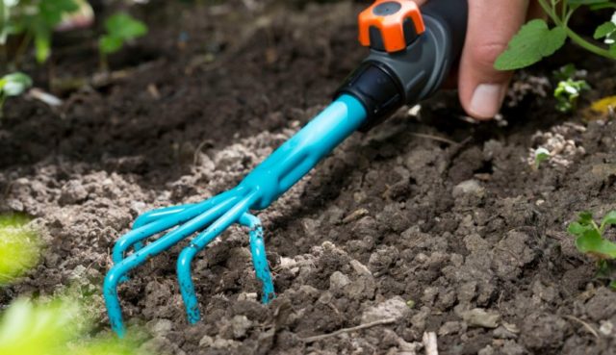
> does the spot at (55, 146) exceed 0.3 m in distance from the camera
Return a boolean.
true
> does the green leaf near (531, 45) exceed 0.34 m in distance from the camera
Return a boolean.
true
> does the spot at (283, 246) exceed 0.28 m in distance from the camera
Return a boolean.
true
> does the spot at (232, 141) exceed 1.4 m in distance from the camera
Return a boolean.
false
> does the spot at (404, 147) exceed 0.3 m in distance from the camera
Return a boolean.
true
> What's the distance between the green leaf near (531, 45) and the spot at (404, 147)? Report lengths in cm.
9 cm
